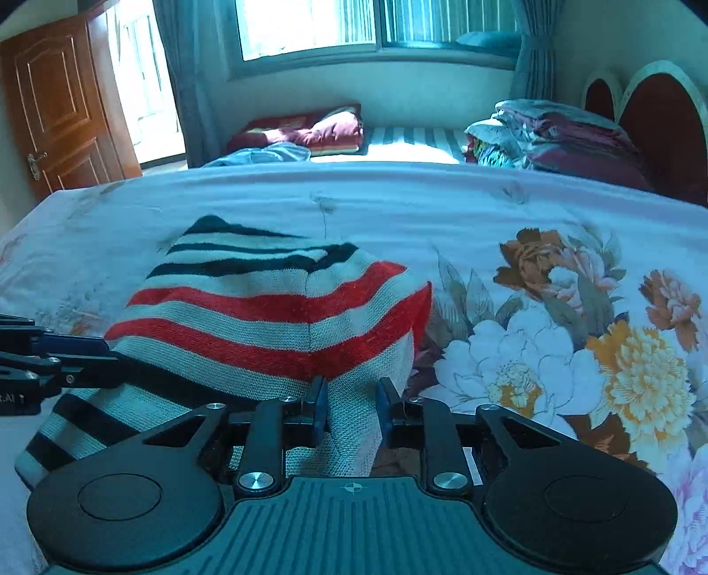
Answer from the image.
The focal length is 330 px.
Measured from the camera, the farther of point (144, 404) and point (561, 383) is point (561, 383).
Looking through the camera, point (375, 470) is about 16.7 cm away.
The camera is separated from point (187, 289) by 21.6 cm.
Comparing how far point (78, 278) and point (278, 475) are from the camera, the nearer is point (278, 475).
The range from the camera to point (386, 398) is 10.5 cm.
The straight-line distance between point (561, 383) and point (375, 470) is 13.7 cm.
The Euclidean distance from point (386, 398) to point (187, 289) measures 17.6 cm.
